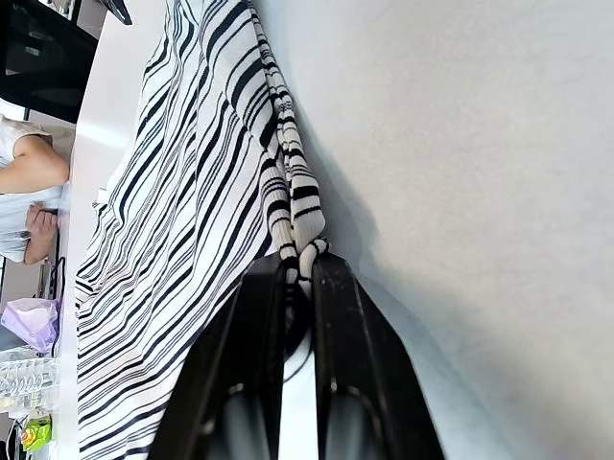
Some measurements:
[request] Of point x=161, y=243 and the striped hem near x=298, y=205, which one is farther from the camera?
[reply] point x=161, y=243
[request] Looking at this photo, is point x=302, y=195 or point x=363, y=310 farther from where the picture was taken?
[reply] point x=302, y=195
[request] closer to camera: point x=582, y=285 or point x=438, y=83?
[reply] point x=582, y=285
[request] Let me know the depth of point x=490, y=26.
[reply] 7.7 centimetres
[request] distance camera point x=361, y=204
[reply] 9.6 centimetres
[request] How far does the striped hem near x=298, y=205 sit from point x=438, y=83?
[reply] 5.4 centimetres
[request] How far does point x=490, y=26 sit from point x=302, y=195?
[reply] 6.9 centimetres
